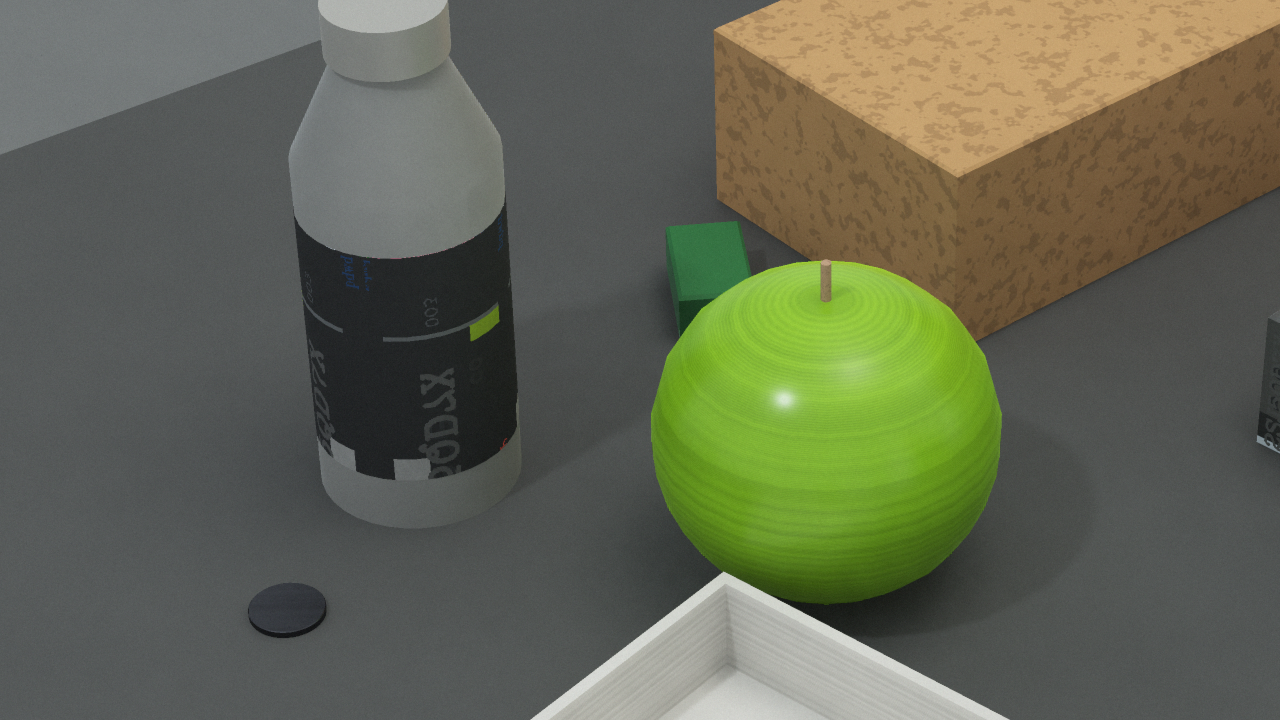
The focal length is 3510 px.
<question>At what distance from the camera does point (1058, 423) appear? Answer in metres.</question>
<answer>It's 0.89 metres away.</answer>
<question>What's the as-the-crow-flies distance from point (354, 108) to the bottle at (405, 272)? Answer in metres.</question>
<answer>roughly 0.04 metres</answer>
<question>How far is the coin at (287, 610) located from the block at (703, 265)? Answer in metres.</question>
<answer>It's about 0.16 metres.</answer>
<question>Pick the nearer of point (354, 108) and point (752, 102).</question>
<answer>The closer one is point (354, 108).</answer>
